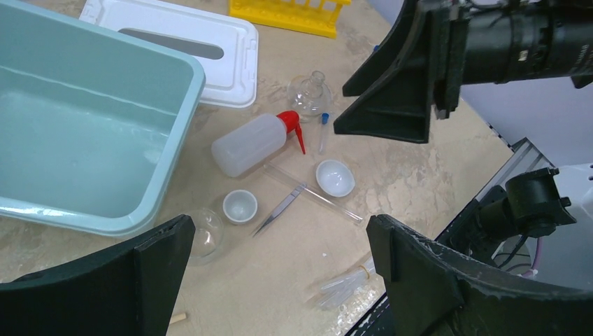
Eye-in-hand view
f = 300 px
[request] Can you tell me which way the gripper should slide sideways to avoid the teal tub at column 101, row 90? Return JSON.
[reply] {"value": "right"}
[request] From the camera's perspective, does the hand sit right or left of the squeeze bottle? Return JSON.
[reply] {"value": "right"}
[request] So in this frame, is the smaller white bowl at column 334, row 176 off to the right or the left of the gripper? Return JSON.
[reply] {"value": "right"}
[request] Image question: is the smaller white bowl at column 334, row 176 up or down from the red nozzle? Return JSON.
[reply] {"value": "down"}
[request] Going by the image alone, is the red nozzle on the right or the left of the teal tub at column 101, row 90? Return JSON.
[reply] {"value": "right"}
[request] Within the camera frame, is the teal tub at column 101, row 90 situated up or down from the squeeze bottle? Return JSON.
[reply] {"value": "up"}
